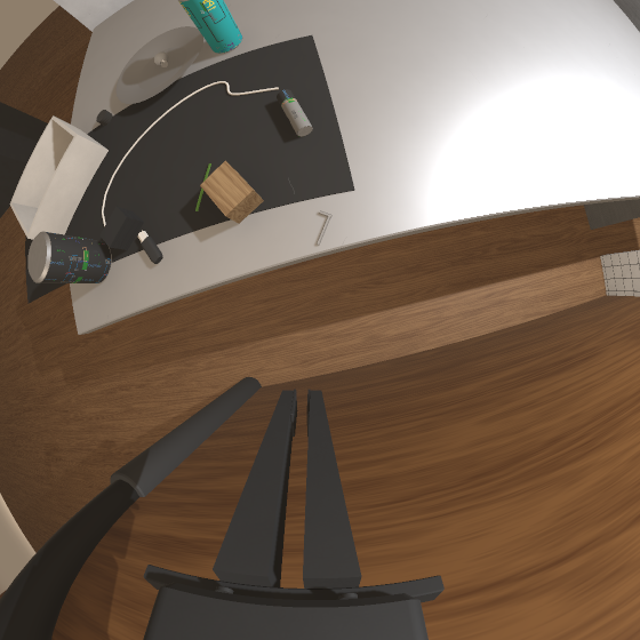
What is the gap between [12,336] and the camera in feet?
4.166

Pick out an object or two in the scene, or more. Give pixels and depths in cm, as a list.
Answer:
- battery (294, 113): 29.5 cm
- hex key (325, 225): 32.1 cm
- can (68, 260): 27.7 cm
- plug (150, 247): 34.0 cm
- block (231, 193): 29.4 cm

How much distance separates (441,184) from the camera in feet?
0.995

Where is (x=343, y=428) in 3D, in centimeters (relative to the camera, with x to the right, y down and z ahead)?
(4.4, 20.3, 53.3)

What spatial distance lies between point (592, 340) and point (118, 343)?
5.499 ft

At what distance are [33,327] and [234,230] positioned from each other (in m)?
1.866

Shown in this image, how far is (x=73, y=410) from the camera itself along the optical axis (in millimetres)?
1206

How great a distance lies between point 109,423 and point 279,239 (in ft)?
4.743

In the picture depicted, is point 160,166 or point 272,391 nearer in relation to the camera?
point 160,166

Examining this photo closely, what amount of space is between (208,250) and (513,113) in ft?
1.493

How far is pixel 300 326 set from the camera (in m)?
1.002

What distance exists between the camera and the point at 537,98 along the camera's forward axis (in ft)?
0.876

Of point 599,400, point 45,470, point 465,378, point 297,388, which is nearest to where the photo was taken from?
point 599,400

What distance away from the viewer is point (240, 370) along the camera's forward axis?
104.3 centimetres

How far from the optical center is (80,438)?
1.220 m

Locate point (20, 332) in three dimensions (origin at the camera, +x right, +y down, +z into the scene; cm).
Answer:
(-198.0, 7.9, 124.6)

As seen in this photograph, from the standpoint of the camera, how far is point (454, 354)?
2.636 ft
